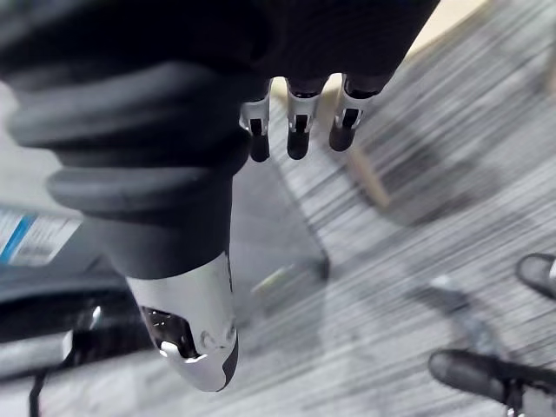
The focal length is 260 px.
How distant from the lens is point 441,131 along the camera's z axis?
0.600 m

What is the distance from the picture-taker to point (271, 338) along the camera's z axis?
28.30 inches

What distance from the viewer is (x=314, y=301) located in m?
0.672

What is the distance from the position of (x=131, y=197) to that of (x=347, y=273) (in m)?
0.642

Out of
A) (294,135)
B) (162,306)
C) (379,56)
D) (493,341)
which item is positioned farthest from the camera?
(493,341)

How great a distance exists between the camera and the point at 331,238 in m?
0.680

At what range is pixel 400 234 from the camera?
60.3cm

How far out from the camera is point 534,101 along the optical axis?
52.3 cm

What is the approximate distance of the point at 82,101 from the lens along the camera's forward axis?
46 mm

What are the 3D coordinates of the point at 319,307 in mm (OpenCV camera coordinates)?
(122, 227, 663)

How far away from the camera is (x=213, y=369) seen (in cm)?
13.1

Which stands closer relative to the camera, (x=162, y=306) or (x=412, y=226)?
(x=162, y=306)

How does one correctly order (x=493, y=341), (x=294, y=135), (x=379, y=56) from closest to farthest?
(x=379, y=56), (x=294, y=135), (x=493, y=341)

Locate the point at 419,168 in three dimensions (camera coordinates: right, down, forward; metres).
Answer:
(0.345, -0.117, 0.610)

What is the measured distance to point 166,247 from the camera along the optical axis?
6.8cm

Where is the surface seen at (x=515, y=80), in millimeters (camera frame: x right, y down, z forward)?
(521, -294, 546)

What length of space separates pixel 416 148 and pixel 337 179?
0.195m

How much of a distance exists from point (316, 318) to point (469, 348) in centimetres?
31.2

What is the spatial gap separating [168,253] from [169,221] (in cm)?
1.2

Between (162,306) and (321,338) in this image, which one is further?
(321,338)

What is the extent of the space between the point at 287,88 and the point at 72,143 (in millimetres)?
112

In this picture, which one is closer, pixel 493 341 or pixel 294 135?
pixel 294 135

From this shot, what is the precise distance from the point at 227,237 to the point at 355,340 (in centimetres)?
61.3
